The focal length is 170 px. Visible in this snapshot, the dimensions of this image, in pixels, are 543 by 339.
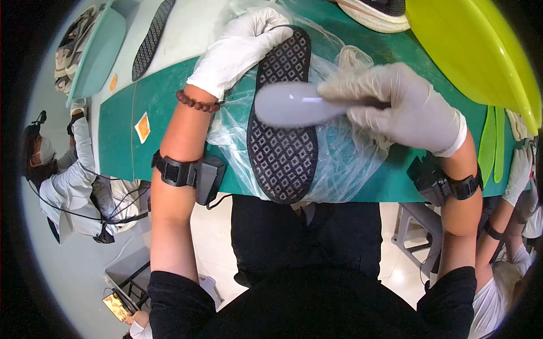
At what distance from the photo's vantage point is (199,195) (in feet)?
0.706

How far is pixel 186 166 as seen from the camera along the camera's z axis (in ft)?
0.665

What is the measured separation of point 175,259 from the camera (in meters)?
0.179

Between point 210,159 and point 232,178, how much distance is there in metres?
0.047

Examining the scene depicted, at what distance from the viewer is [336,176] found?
22.0 cm

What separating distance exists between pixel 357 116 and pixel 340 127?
4.6 cm

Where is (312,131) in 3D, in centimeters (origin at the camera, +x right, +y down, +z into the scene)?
(3.3, -4.6, 21.1)

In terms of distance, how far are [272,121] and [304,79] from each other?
0.073 metres

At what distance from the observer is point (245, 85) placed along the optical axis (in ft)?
0.709

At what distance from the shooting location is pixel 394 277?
985mm

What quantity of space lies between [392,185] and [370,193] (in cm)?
3.6

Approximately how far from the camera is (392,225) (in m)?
0.944

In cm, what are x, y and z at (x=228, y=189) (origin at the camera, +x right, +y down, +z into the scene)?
(-8.4, 3.2, 24.8)

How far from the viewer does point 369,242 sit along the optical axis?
360mm

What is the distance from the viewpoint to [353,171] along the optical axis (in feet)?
0.708

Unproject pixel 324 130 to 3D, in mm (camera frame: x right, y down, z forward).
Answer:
(49, -46, 210)
